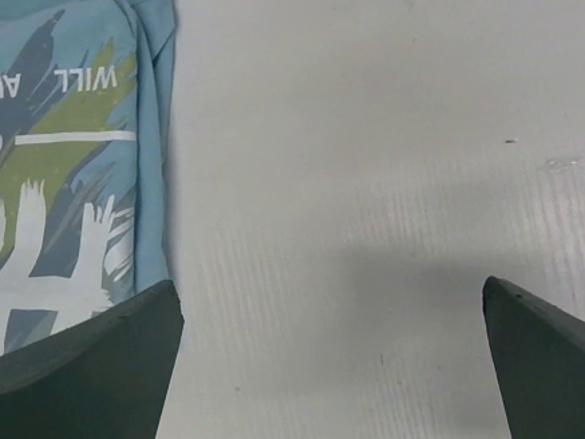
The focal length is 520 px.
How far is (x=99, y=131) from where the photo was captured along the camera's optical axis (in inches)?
11.55

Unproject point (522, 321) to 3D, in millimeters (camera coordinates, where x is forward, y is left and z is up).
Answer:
(116, -52, -23)

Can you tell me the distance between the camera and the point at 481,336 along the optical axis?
24.3cm

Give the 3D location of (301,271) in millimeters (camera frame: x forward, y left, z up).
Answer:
(276, -4, -27)

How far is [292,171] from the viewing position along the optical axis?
283 millimetres

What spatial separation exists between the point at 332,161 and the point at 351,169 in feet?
0.036

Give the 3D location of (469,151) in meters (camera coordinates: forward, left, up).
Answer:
(0.252, -0.085, 0.033)

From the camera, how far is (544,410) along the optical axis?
0.343ft

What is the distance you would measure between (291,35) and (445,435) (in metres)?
0.221

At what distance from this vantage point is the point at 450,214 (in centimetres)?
25.3

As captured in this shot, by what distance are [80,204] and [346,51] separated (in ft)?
0.538

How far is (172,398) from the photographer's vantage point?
0.975 ft

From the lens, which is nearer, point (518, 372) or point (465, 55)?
point (518, 372)

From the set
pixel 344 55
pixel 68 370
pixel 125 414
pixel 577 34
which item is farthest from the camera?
pixel 344 55

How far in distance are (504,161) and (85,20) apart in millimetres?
234

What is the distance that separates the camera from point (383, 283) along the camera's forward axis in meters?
0.261

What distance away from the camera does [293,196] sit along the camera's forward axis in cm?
28.1

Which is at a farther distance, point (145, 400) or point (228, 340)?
point (228, 340)

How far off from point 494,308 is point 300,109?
6.89 inches

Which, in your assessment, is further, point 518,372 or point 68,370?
point 518,372

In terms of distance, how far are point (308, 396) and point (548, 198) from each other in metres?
0.154

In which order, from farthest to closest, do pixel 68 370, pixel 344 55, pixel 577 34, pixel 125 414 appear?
pixel 344 55 → pixel 577 34 → pixel 125 414 → pixel 68 370

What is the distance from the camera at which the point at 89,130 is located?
29.5 cm
